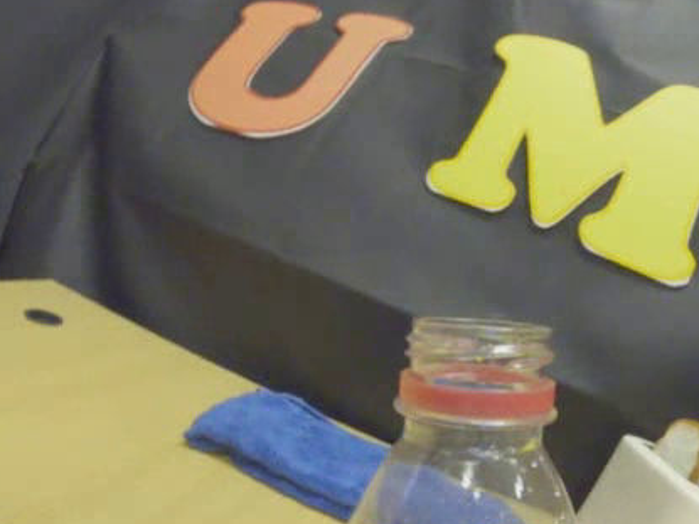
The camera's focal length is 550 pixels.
the spot at [541, 54] further than 40 inches from cam
[1] No
[2] Yes
Answer:
1
From where the camera sits, does the spot at [467, 430] lie nearer than the spot at [81, 346]?
[1] Yes
[2] No
Answer:
1
In three-dimensional space, how far apart are the spot at [467, 430] and the spot at [81, 346]?
[1] 17 inches
[2] 11 inches
[3] 42 inches
[4] 27 inches
Answer:
4
Depth reading at the spot at [64, 420]?
[1] 17 inches
[2] 9 inches
Answer:
1
What's the 3D distance the spot at [64, 420] to the spot at [440, 467]?
[1] 35 inches
[2] 18 inches
Answer:
2
So how far away from us is the spot at [413, 192] in this picture?
[1] 29 inches
[2] 6 inches
[3] 61 inches
[4] 13 inches
Answer:
1
